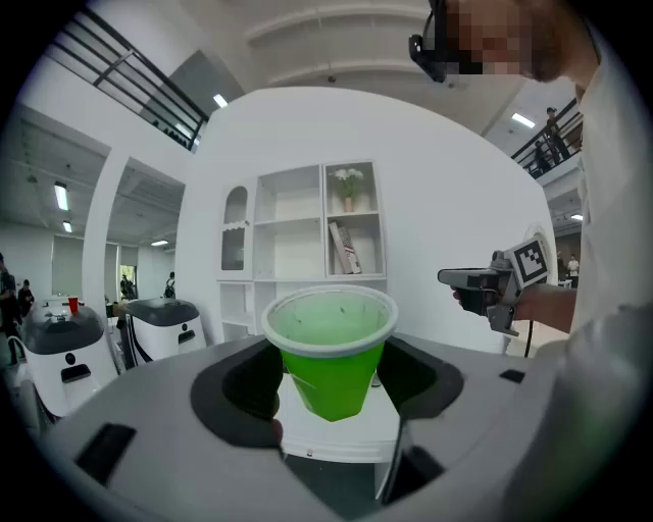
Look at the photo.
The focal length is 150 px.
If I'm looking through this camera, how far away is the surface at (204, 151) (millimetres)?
It's 1303 millimetres away.

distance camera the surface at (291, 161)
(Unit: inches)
Roughly 41.5 inches.

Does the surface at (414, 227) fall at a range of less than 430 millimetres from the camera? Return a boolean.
false

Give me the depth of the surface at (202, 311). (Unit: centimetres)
Roughly 115.1 centimetres from the viewpoint.

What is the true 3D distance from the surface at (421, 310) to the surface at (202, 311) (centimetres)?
Straight line: 177.0 centimetres.

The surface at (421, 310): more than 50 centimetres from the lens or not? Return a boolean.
true

